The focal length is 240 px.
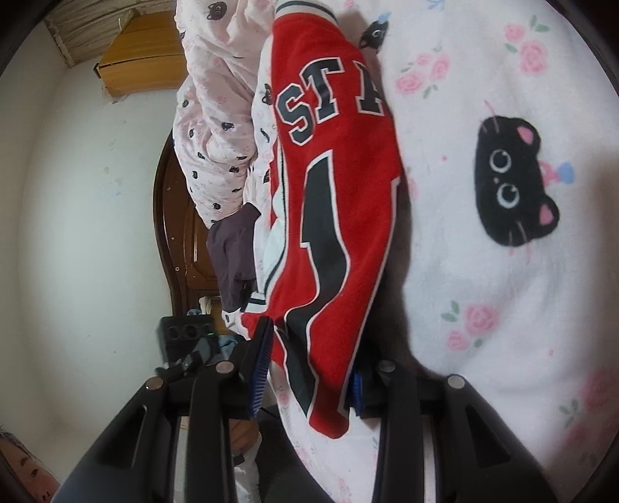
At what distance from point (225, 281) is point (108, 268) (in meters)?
1.441

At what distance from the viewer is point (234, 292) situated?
43.1 centimetres

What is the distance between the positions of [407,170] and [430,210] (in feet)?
0.059

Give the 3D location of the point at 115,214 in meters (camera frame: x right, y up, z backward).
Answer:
(-1.314, 0.319, -1.241)

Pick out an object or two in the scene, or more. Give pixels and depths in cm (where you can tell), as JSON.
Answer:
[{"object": "bunched pink quilt", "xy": [216, 116], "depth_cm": 41.5}, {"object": "jersey", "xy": [336, 194], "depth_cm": 8.8}, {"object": "sheet", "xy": [503, 116]}, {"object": "dark grey garment", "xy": [231, 251], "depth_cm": 45.1}]

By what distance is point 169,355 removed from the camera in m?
0.234

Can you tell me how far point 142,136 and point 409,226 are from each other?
1910mm

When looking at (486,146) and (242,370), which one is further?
(242,370)

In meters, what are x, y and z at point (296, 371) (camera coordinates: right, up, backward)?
(-0.004, -0.051, -0.103)

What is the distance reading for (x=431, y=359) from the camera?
2.63 inches

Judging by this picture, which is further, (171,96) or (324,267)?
(171,96)

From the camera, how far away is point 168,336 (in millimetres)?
248

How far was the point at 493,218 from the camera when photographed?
4.4cm

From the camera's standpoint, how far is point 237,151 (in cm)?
52.2

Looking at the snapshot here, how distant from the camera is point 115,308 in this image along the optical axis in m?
1.289

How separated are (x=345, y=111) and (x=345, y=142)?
0.044 feet

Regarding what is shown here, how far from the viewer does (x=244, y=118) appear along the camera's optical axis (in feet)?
1.403

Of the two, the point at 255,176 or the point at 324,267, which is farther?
the point at 255,176
